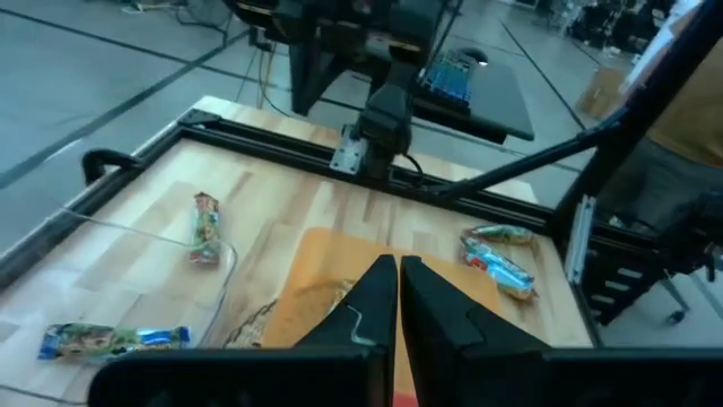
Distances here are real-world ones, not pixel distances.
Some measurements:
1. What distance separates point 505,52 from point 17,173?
Best guess: 4.69 m.
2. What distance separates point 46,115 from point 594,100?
Best guess: 4.27 m.
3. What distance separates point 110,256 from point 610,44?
Best guess: 6.13 m.
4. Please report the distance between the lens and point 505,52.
4.47 m or so.
